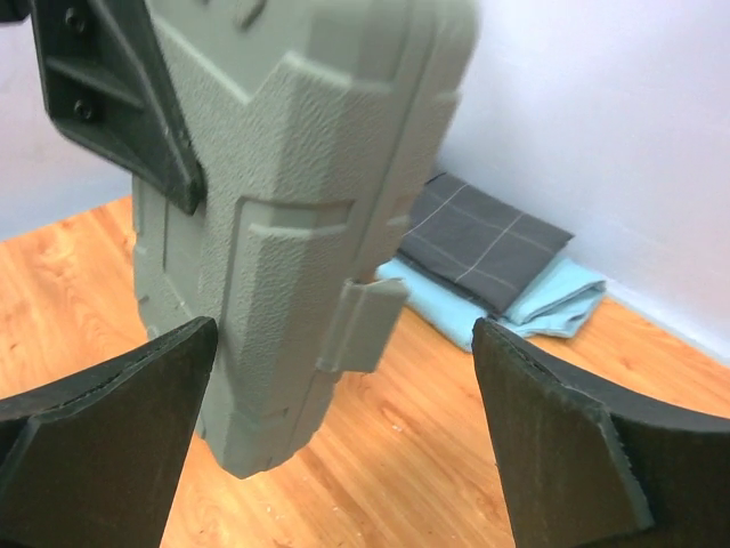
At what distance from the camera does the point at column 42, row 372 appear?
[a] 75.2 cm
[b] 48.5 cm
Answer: b
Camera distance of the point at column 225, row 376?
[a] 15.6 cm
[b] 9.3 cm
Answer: a
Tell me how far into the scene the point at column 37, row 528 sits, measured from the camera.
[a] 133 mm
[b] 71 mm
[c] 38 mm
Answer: b
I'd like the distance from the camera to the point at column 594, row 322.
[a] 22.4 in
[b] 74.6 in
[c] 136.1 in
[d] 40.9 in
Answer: a
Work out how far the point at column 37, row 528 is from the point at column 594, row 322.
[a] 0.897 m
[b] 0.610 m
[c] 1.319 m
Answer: b
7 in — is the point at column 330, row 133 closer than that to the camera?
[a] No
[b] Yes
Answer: b
